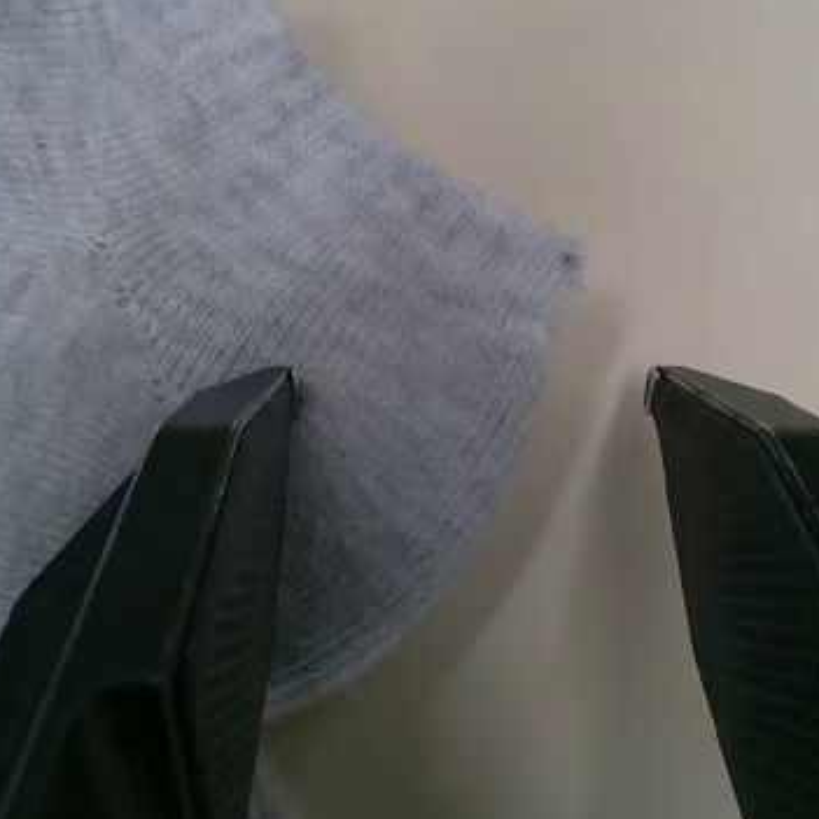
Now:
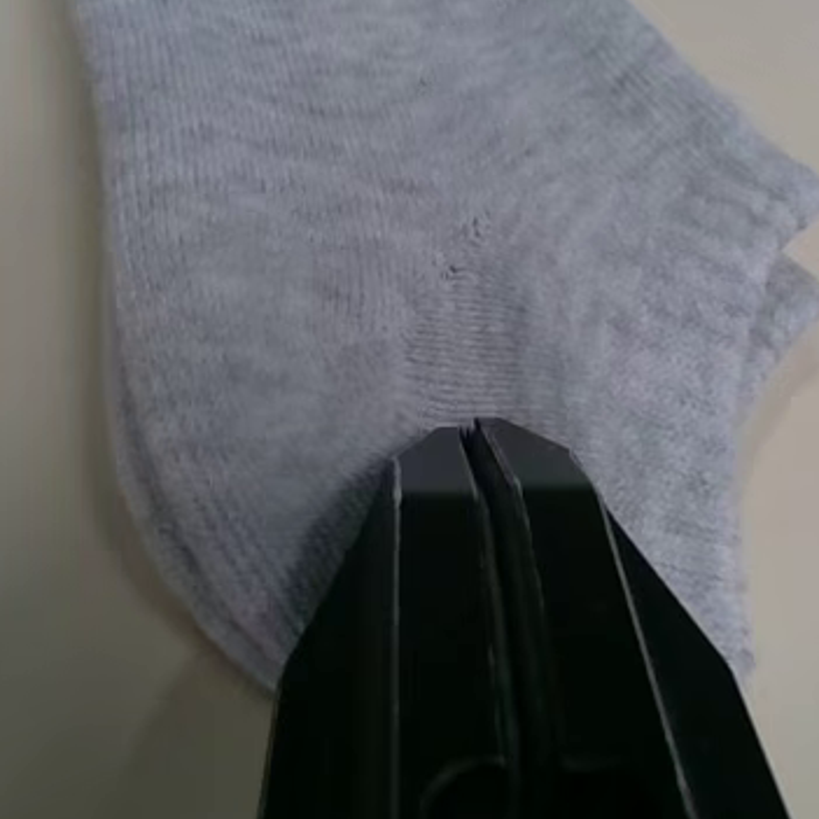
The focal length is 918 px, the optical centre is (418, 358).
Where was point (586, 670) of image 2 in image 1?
on the gripper
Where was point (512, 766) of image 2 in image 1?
on the gripper
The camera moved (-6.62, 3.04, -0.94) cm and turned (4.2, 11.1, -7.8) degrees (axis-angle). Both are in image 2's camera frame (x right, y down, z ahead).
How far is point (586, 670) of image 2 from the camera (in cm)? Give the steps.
In image 1: it moves with the camera, so can't triangulate
Estimated depth ≈ 6.1 cm
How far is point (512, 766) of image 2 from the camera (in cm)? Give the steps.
In image 1: it moves with the camera, so can't triangulate
Estimated depth ≈ 5.8 cm
